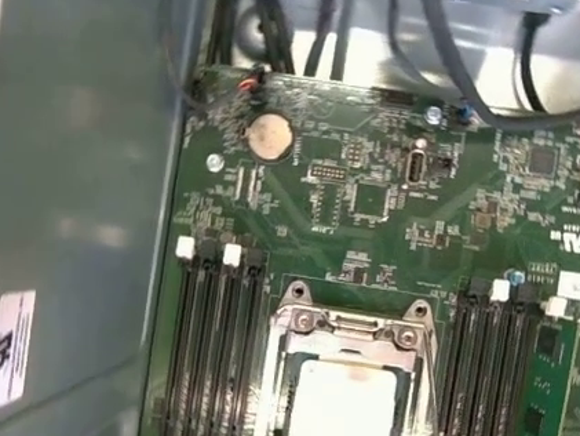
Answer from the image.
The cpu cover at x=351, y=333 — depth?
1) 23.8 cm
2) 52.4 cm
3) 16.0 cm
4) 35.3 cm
1)
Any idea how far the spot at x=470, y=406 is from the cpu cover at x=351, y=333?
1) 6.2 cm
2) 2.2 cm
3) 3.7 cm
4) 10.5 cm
1)
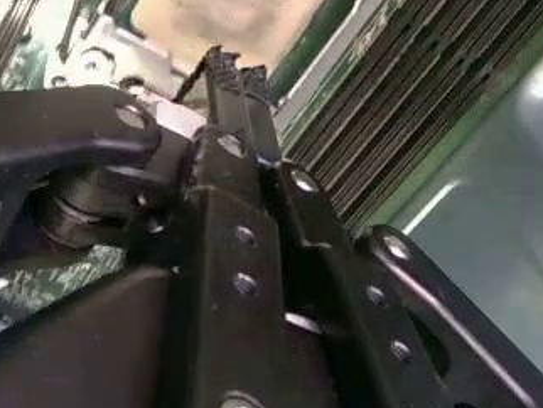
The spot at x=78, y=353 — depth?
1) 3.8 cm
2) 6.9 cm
2)
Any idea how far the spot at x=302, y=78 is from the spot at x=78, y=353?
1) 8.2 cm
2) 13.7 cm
2)
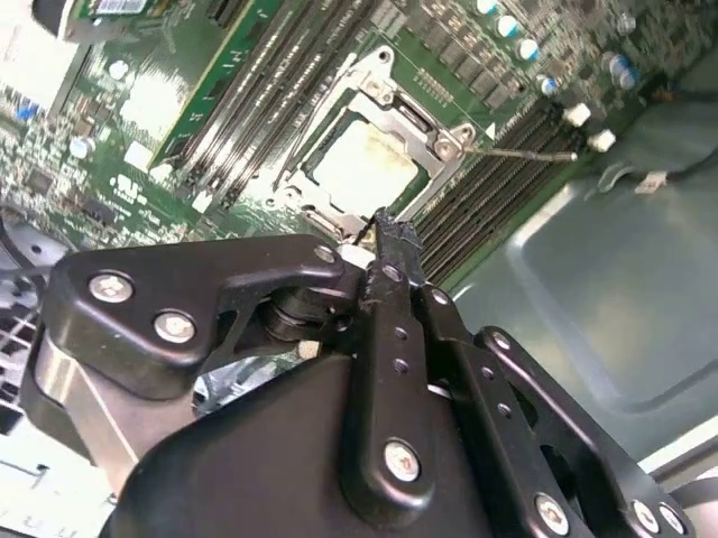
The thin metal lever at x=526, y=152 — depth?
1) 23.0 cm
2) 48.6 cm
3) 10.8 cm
1)
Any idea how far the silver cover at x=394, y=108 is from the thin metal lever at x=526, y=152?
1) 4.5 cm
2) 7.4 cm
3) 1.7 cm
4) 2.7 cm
2)
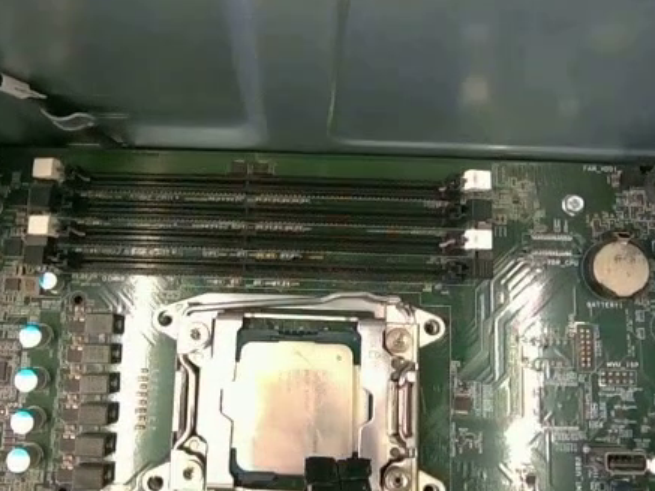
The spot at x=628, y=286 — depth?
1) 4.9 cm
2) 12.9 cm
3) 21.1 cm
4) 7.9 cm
3)
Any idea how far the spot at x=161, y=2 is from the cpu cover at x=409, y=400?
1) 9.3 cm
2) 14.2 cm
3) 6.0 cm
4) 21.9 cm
2)
